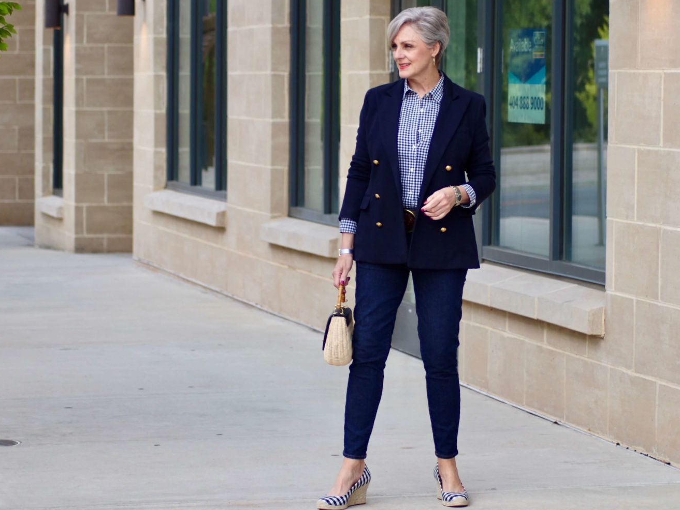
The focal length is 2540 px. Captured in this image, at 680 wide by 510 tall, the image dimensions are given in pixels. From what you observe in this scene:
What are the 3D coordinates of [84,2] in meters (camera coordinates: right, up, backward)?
(-3.09, 3.06, -30.70)

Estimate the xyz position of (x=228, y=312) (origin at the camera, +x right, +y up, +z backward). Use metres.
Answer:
(-0.92, -0.47, -20.95)

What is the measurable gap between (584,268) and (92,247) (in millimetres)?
18586

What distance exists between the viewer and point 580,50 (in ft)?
43.7

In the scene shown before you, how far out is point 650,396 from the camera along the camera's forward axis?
1157 cm

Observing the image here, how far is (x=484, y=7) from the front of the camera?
594 inches

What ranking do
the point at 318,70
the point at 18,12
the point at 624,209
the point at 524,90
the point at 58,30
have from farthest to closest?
the point at 18,12 > the point at 58,30 > the point at 318,70 > the point at 524,90 > the point at 624,209

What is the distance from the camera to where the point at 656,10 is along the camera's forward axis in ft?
37.5

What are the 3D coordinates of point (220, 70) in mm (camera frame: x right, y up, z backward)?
(-1118, 1722, -23720)

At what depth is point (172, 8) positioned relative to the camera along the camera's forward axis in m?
26.3

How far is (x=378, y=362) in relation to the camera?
9.79 metres

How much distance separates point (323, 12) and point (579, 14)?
21.7 feet

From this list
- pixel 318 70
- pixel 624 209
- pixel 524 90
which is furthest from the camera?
pixel 318 70

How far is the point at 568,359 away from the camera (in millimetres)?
12819

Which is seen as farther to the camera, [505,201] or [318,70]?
[318,70]

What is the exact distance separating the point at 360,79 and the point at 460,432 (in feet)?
17.9

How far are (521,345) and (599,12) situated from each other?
6.31 ft

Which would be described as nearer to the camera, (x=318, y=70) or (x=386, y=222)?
(x=386, y=222)

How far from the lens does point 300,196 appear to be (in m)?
20.7

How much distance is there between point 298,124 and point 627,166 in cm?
891

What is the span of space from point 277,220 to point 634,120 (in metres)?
9.10

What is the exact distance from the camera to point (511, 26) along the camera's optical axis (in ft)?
48.3

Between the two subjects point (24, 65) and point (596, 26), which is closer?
point (596, 26)
